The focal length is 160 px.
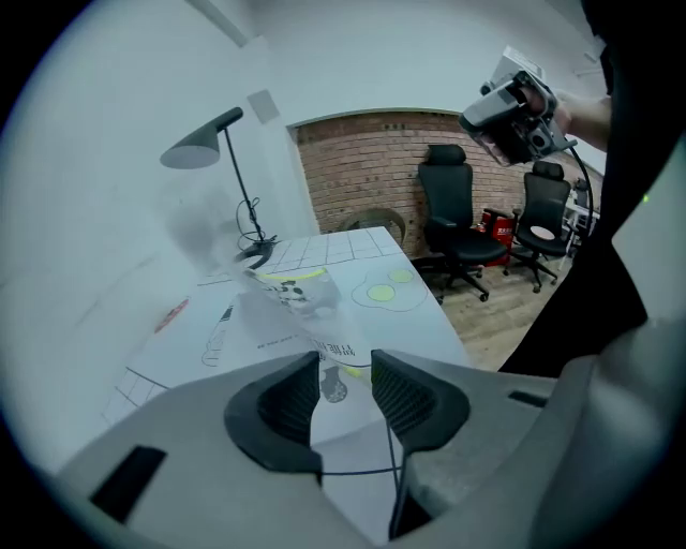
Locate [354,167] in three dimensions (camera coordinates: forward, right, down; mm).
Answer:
(1223, 81, -886)

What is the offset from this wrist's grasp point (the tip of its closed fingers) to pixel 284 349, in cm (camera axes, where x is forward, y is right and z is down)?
(7.6, -8.3, 4.3)

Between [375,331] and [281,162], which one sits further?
[281,162]

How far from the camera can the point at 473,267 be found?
53.87 inches

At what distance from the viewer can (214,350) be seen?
7.83 inches

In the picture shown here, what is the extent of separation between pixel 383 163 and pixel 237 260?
1.321 metres

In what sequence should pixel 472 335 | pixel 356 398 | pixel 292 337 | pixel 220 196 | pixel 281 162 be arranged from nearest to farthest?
pixel 356 398, pixel 292 337, pixel 220 196, pixel 472 335, pixel 281 162

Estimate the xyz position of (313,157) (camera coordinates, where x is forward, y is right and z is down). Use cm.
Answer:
(117.8, -26.1, -97.3)

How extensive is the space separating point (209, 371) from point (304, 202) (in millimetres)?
1291

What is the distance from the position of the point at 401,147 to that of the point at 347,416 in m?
1.618

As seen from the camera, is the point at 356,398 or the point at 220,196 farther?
the point at 220,196

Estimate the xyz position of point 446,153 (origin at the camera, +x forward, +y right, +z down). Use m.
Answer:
(0.985, 0.805, -0.943)

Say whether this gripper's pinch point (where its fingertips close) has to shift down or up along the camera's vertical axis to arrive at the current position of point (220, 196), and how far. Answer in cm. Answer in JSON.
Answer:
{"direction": "up", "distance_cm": 37.5}

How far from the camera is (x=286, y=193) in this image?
1.127 meters

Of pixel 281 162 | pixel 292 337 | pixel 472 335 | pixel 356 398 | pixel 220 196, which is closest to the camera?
pixel 356 398

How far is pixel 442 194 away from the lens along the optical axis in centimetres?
112.5

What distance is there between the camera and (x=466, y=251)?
921mm

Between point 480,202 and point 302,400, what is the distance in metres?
2.028

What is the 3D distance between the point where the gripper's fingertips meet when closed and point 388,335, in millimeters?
102

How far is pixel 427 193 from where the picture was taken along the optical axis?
3.711 feet

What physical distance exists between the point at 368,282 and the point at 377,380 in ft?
0.701

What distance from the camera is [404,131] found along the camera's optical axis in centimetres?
104.2

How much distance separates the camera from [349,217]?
1.401 meters

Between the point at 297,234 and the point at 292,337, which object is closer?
the point at 292,337

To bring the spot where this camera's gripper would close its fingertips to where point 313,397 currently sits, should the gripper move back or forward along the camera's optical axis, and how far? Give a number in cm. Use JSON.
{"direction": "back", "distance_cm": 2.5}

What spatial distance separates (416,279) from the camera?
0.285 m

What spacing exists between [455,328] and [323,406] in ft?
3.916
